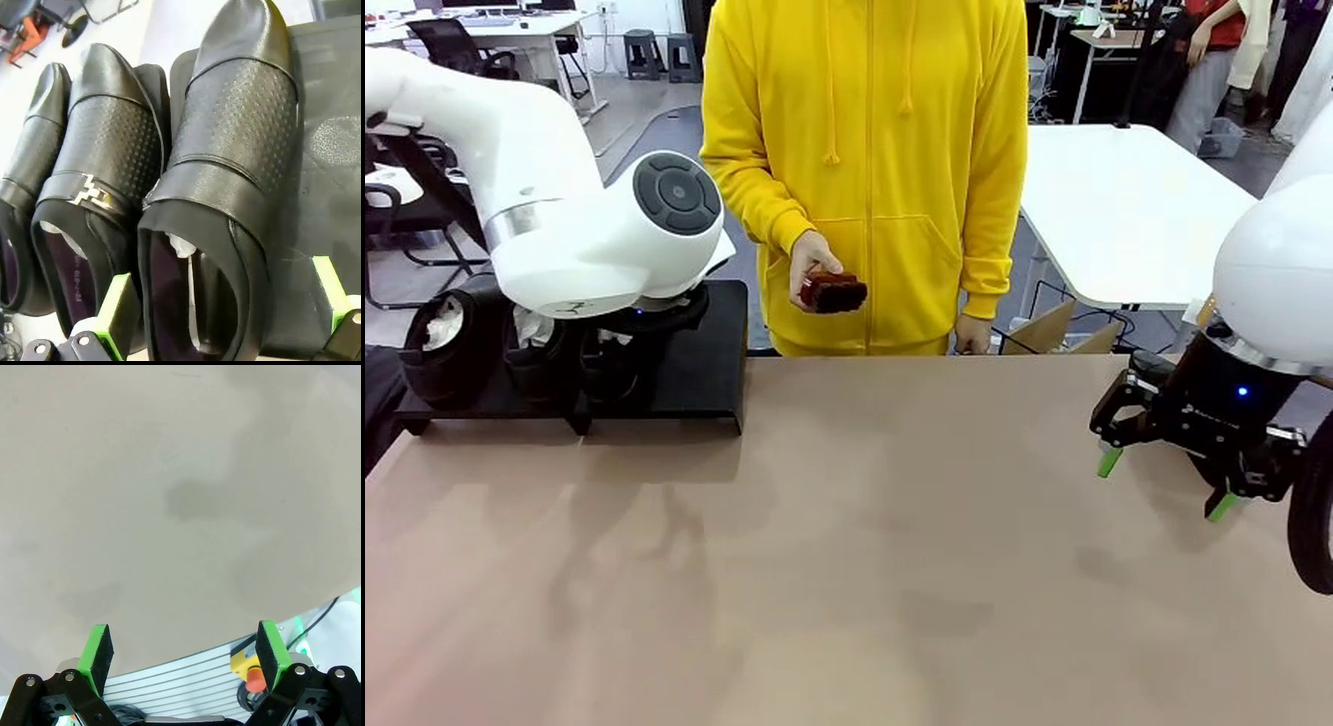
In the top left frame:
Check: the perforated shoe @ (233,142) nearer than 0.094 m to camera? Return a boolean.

False

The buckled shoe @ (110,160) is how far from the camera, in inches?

Roughly 9.0 in.

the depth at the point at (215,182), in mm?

Roughly 152 mm.

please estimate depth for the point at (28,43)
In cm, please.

Roughly 310.8 cm.

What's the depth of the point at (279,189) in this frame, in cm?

Roughly 17.6 cm.

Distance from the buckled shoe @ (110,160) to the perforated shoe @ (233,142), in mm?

Roughly 102 mm.

